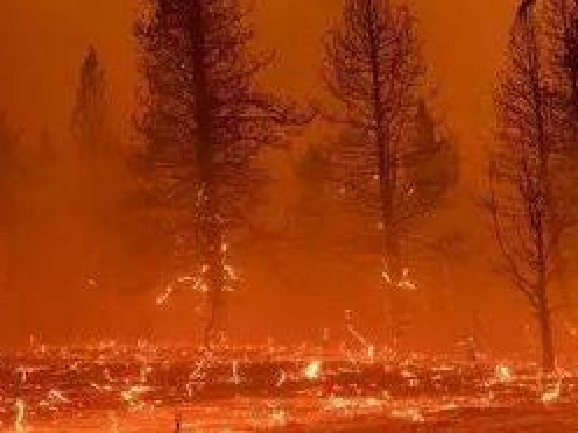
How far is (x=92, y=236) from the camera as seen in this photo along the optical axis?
53.5 m

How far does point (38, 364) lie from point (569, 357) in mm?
18665

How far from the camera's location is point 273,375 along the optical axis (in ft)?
54.0

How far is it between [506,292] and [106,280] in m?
24.6

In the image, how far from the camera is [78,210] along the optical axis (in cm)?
5459

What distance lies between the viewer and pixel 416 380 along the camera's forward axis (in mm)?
15844

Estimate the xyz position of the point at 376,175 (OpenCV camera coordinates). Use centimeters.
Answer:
(246, -117, 3037)

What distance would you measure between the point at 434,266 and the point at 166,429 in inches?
1688

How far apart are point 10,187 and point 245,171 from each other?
2689cm

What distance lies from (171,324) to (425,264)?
48.2 ft

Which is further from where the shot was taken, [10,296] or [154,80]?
[10,296]

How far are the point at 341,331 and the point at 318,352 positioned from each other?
31259mm

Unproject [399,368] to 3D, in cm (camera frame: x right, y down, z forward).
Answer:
(176, 249, 1723)

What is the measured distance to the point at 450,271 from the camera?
55.8m

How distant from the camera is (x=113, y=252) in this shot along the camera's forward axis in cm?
4887

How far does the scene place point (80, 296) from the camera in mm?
51807

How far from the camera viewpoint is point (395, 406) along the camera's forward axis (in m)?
13.5

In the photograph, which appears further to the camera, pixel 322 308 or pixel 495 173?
pixel 322 308

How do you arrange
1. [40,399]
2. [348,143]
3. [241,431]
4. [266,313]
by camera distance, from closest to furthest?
[241,431]
[40,399]
[348,143]
[266,313]

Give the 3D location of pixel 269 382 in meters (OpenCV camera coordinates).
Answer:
(-0.31, 2.55, 15.90)

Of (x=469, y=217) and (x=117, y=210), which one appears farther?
(x=469, y=217)

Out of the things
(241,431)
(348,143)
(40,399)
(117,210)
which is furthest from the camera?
(117,210)

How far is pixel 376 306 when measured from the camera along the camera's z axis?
56.2m
